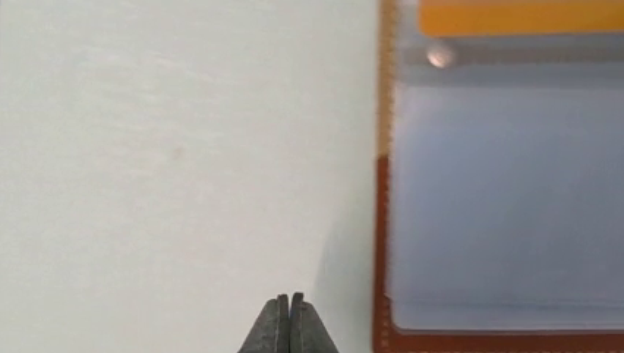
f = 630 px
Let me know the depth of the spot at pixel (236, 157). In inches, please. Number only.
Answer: 6.4
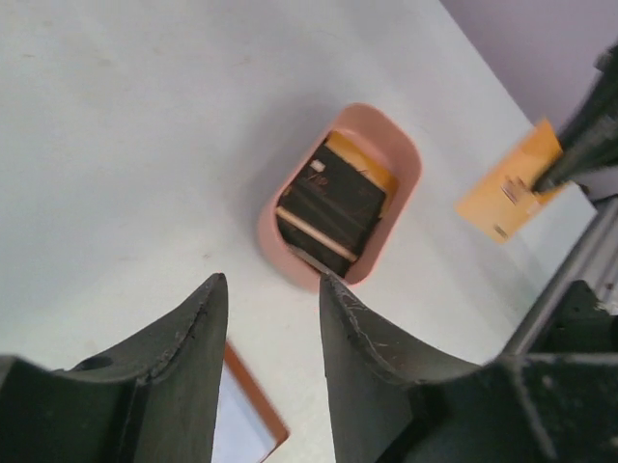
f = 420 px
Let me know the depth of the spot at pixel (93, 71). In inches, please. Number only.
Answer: 13.0
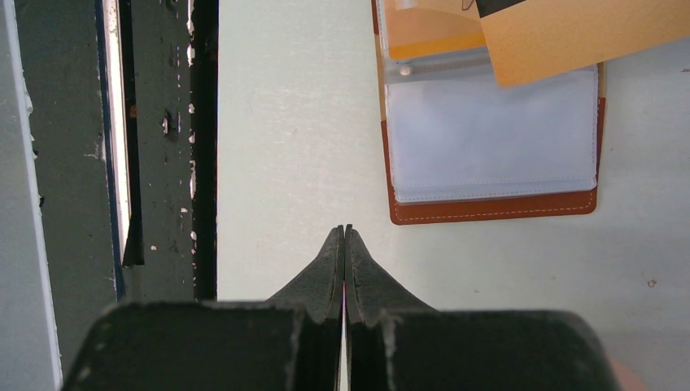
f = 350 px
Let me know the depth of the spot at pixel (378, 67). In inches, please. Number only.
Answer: 7.2
